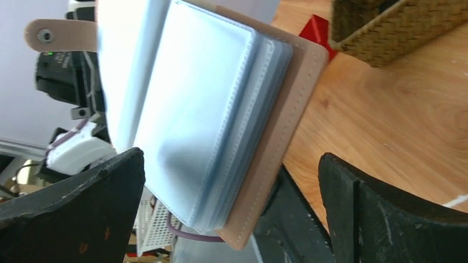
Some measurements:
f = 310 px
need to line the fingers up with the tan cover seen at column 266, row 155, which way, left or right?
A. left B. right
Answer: B
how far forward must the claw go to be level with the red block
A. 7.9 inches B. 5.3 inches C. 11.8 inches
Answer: C
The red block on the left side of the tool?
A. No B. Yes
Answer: A
